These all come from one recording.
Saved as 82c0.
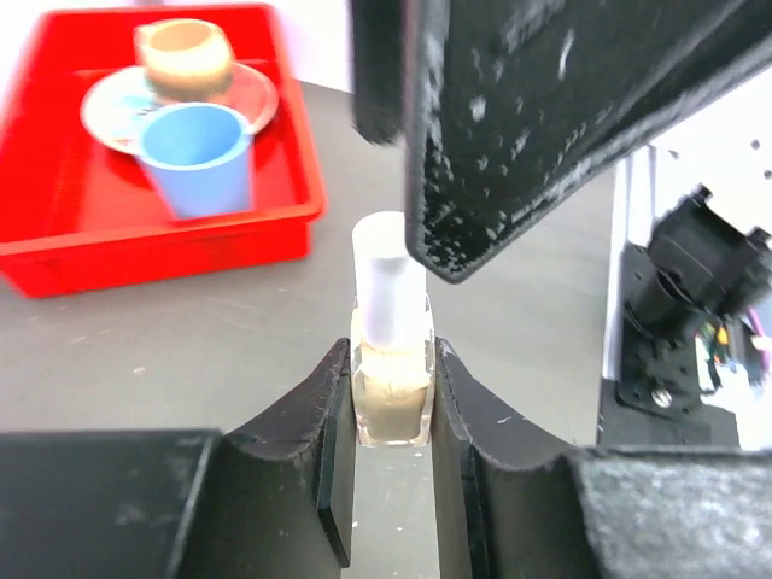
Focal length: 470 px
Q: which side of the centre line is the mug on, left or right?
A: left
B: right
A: A: left
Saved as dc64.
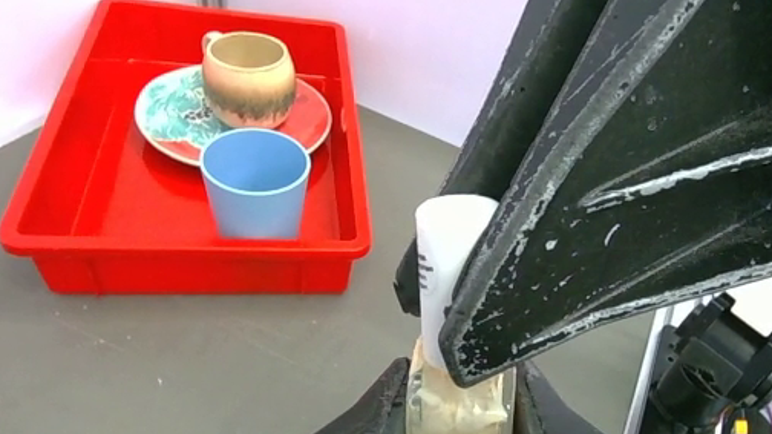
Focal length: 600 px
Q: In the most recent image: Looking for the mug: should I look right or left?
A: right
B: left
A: B: left
